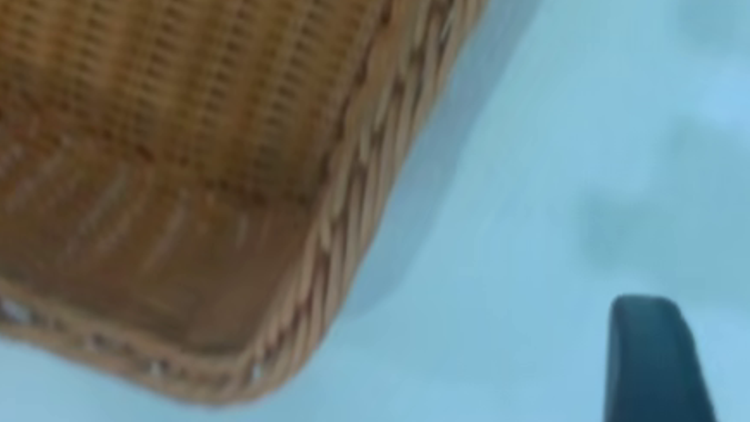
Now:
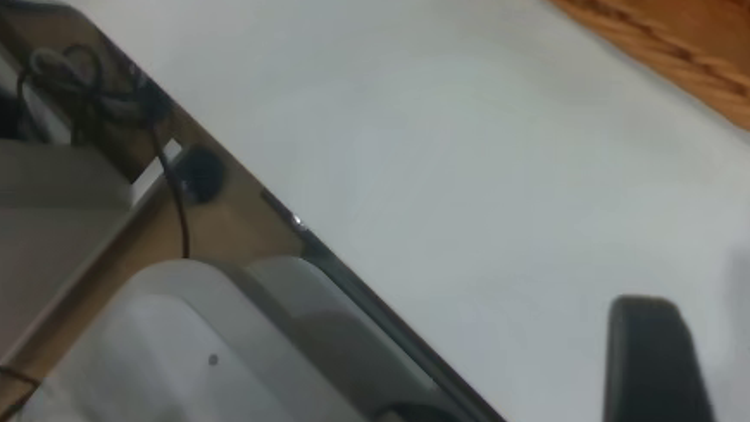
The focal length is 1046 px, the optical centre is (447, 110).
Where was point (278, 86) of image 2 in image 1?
out of view
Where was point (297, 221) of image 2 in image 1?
out of view
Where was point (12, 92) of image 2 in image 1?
out of view
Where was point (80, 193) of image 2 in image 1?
out of view
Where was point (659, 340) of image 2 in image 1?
on the gripper
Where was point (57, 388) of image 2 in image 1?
out of view
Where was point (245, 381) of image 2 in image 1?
out of view
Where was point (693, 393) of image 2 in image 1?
on the gripper
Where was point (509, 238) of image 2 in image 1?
out of view
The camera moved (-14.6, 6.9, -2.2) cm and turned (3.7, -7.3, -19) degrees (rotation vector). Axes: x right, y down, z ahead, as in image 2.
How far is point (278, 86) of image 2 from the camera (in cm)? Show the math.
Same point in image 1: out of view, so can't triangulate
Estimated depth ≈ 44.9 cm
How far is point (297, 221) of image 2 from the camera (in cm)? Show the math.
Same point in image 1: out of view, so can't triangulate
Estimated depth ≈ 44.6 cm
